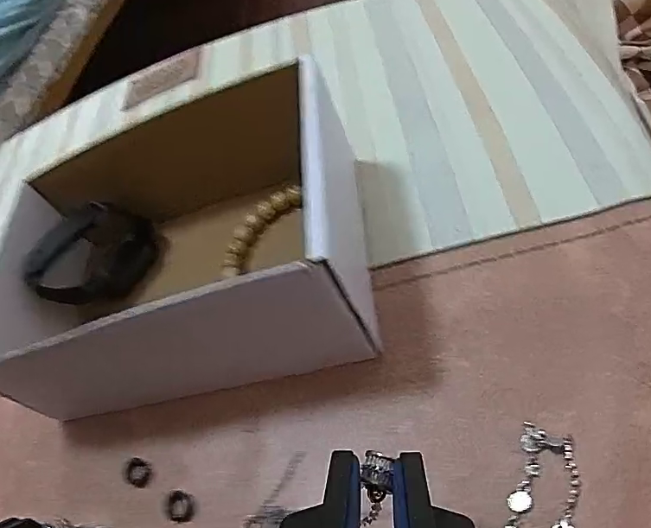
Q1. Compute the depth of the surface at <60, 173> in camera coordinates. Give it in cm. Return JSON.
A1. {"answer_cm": 26.8}

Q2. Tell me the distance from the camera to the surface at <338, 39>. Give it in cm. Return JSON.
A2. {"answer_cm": 36.3}

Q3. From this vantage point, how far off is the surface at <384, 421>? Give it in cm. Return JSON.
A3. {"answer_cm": 19.6}

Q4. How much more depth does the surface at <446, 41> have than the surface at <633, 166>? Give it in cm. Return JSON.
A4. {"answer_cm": 10.0}

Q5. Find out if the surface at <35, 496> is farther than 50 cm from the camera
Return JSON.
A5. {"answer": false}

